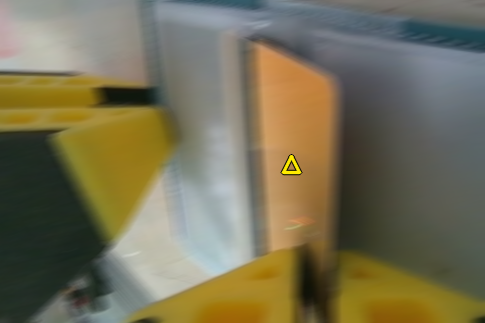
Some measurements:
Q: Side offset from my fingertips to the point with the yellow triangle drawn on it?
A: Left: 0.2 inches
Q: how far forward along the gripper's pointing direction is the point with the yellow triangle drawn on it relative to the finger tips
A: 0.7 inches
